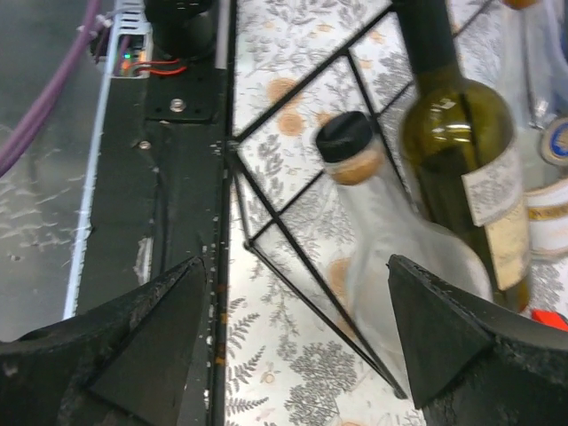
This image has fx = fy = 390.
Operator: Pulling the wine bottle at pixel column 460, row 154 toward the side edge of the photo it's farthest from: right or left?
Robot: left
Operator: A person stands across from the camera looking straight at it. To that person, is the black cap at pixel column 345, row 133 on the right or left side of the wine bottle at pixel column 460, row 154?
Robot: right
